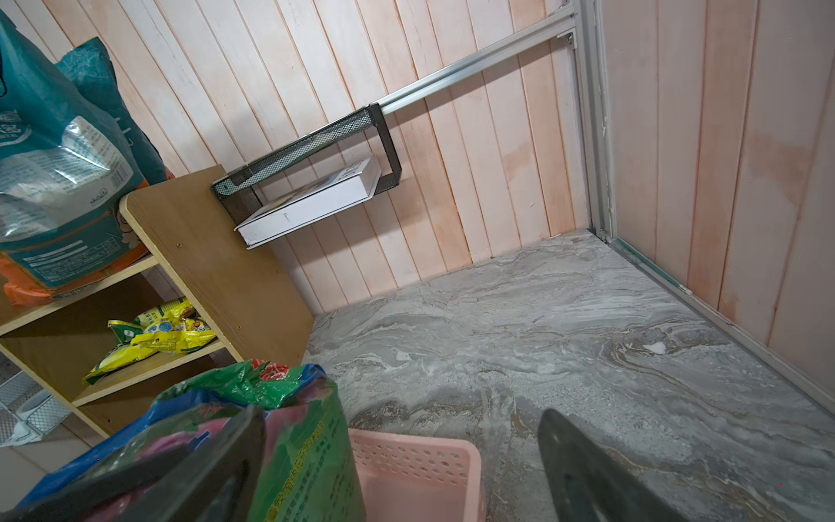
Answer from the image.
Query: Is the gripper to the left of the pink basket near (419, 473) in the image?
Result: Yes.
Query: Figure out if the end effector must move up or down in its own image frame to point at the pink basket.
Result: Down.
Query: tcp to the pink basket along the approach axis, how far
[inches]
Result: 5.1 inches.
